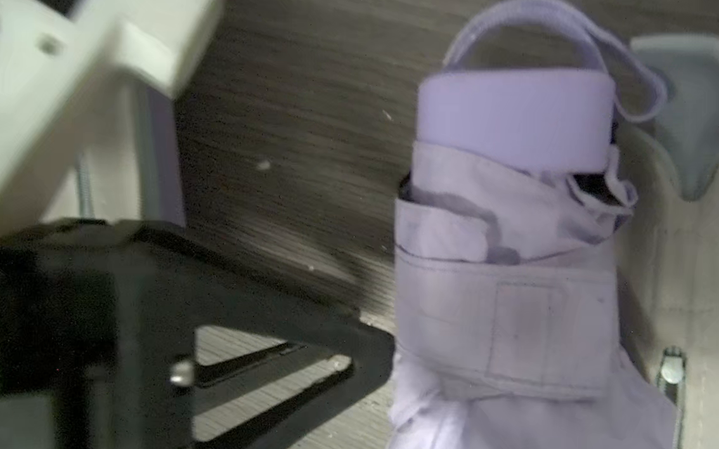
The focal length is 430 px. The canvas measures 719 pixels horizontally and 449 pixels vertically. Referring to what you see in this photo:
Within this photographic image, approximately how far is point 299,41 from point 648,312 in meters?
0.162

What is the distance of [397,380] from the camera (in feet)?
0.407

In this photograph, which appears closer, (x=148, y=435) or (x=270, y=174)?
(x=148, y=435)

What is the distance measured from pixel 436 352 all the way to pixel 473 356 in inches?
0.40

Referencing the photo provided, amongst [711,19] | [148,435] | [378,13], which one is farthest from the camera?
[378,13]

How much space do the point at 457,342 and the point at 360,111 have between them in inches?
3.84

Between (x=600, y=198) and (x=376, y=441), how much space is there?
140mm

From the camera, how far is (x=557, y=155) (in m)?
0.104

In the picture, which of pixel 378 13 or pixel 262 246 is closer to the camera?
pixel 378 13

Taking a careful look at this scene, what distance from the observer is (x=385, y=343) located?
13.0 cm

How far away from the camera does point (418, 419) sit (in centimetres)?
11.4

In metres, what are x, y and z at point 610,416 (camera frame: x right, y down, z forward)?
(0.068, 0.049, 0.103)

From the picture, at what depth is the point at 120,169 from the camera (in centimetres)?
12.7

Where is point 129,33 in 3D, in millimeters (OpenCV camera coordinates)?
(-49, -38, 106)

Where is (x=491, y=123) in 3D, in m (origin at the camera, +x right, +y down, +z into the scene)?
(0.034, -0.024, 0.108)

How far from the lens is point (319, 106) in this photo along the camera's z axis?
0.592ft

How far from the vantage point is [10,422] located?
2.97 inches

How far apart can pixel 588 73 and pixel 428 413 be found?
0.299ft

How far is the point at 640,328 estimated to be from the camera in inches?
5.37

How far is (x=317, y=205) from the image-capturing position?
186 millimetres

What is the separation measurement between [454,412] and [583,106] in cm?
8.0

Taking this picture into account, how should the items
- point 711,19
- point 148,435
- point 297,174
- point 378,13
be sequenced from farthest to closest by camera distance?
point 297,174 > point 378,13 > point 711,19 > point 148,435

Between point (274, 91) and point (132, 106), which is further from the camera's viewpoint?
point (274, 91)
